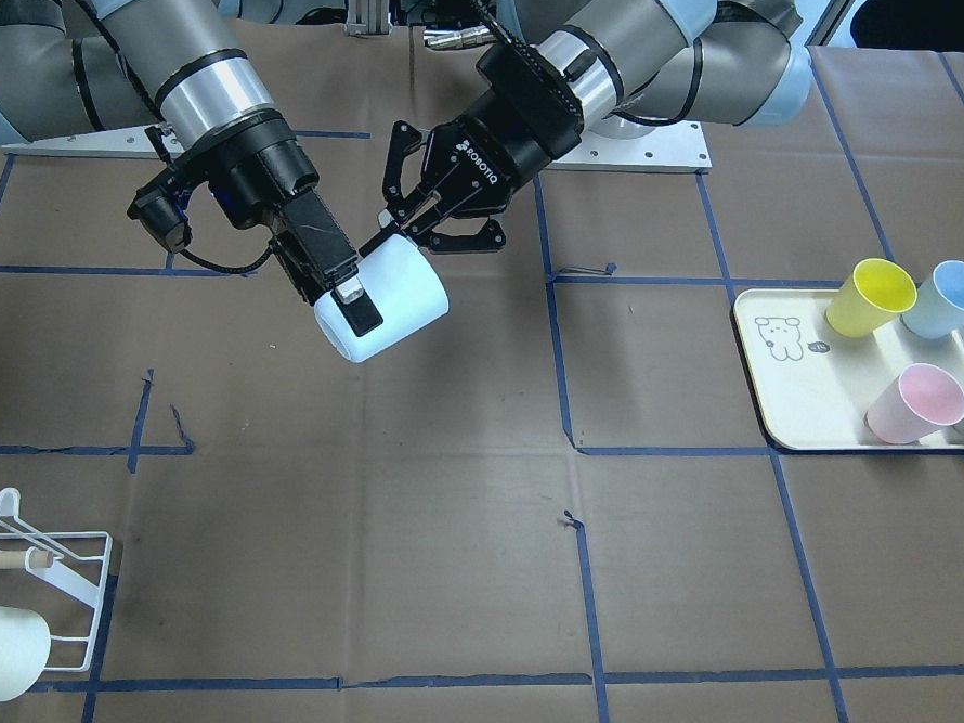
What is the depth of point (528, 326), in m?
0.95
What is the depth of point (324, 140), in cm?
108.9
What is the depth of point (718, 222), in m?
1.04
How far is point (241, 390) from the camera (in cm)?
88.6
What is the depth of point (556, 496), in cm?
83.3
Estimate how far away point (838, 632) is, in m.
0.78
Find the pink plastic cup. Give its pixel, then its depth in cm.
(924, 401), 87.4 cm
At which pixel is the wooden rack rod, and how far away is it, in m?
(24, 557), 0.607 m
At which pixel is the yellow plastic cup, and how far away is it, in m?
(880, 292), 0.938 m
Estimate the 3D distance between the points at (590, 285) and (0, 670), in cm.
75.3
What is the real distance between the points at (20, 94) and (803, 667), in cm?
89.4
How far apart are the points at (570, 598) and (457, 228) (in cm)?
49.3
